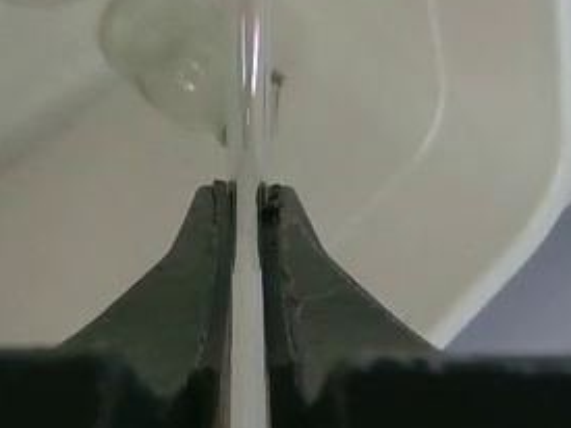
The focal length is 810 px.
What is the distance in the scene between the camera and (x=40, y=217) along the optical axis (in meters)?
0.328

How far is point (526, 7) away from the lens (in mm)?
224

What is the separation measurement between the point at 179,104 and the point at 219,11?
5.4 centimetres

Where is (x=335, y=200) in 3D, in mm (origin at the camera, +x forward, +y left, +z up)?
(291, -18, 5)

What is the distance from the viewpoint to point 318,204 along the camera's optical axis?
0.292m

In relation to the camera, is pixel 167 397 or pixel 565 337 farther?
pixel 565 337

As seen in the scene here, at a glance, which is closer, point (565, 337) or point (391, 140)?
point (391, 140)

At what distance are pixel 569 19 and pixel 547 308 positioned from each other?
538 mm

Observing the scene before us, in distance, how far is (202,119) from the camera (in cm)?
30.2

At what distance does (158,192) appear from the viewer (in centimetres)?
31.5

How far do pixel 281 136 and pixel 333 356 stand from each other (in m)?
0.237

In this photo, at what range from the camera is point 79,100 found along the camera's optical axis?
1.124 ft

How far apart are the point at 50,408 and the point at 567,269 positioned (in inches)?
29.42

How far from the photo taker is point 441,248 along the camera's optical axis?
27.1cm

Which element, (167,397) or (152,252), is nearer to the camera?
(167,397)

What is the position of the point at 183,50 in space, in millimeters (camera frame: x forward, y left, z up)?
(315, 40, 65)

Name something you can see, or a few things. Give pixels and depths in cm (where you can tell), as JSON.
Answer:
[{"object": "large white tub", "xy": [563, 25], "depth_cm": 22.0}, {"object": "thin clear glass tube", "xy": [250, 25]}]

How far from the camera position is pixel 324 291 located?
0.316ft
